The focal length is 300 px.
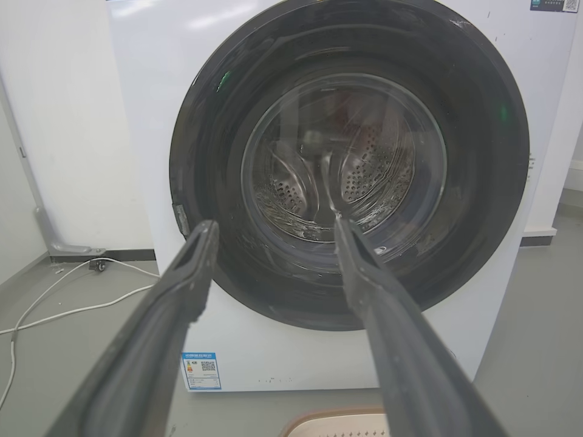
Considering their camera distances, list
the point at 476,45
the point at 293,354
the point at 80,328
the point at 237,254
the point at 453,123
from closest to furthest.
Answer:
the point at 476,45 < the point at 453,123 < the point at 237,254 < the point at 293,354 < the point at 80,328

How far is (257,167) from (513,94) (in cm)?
35.2

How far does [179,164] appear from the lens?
0.401 meters

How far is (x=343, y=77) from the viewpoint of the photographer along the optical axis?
0.401 m

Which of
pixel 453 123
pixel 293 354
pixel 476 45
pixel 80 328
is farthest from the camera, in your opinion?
pixel 80 328

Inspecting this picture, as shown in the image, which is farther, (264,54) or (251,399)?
(251,399)

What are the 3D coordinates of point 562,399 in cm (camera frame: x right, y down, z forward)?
(57.8, 38.7, 63.3)

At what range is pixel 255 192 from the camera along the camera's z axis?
48.3 centimetres

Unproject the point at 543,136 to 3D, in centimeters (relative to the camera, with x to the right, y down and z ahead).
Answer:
(36.4, -11.8, 42.8)

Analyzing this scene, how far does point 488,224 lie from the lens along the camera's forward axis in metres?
0.442

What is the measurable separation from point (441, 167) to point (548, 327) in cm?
70.4

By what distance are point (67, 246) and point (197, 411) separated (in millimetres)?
889

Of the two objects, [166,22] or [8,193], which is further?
[8,193]

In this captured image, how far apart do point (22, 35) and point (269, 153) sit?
975 millimetres

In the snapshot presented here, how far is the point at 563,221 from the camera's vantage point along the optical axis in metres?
1.364

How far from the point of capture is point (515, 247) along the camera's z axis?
0.505 m

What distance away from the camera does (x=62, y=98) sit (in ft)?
2.994

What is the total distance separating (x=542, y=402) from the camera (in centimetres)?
62.9

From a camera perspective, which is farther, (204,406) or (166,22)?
(204,406)

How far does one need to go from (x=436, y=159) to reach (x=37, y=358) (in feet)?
3.415

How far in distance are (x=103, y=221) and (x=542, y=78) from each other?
50.41 inches

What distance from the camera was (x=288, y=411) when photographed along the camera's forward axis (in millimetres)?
616

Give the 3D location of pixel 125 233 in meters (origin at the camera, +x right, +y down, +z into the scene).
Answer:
(-0.639, 0.059, 1.127)
